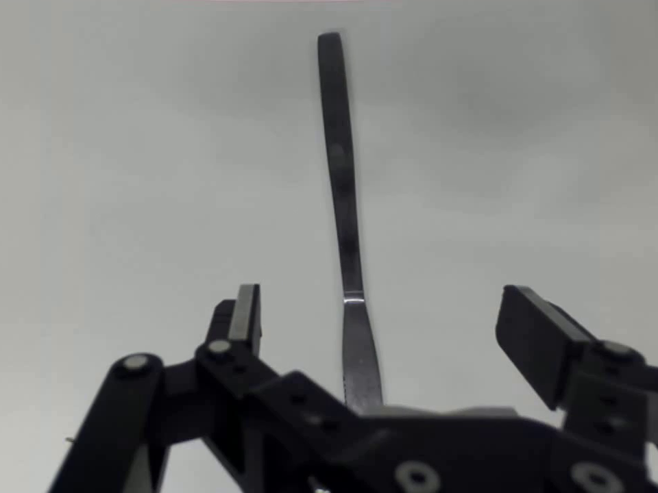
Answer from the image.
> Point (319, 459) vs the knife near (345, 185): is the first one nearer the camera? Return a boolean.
True
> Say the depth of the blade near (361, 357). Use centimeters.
Approximately 21.8 centimeters.
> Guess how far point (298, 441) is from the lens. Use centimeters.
The depth is 8.2 centimeters.
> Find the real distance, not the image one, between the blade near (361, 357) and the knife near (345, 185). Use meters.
I'd say 0.079 meters.
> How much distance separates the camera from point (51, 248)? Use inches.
8.7 inches, roughly.
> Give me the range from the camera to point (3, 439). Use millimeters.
Roughly 240 millimeters.
